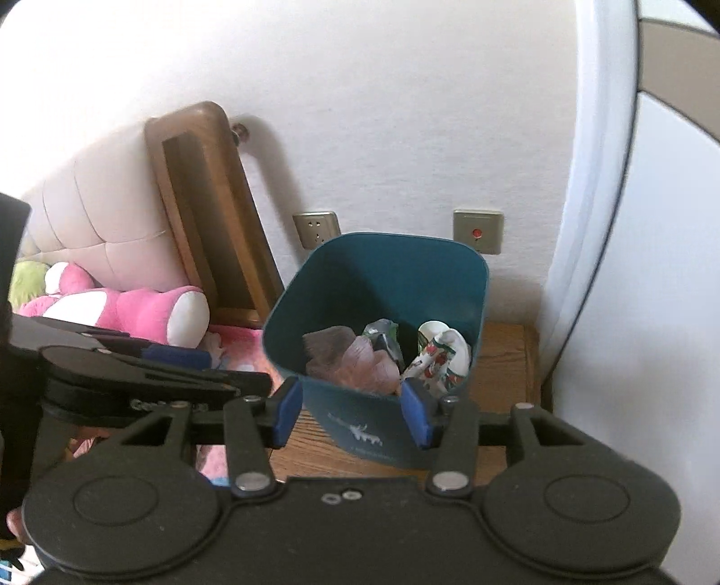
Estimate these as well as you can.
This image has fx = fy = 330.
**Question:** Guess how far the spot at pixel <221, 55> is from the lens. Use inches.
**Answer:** 14.9 in.

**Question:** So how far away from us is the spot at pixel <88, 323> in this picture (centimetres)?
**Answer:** 53.2 cm.

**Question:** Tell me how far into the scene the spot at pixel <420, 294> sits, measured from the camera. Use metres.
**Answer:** 0.474 m.

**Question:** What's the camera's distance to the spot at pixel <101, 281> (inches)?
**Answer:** 27.2 in.

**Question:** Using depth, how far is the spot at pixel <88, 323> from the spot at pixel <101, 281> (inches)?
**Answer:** 8.6 in.

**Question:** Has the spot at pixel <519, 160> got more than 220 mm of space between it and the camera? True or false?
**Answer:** True.

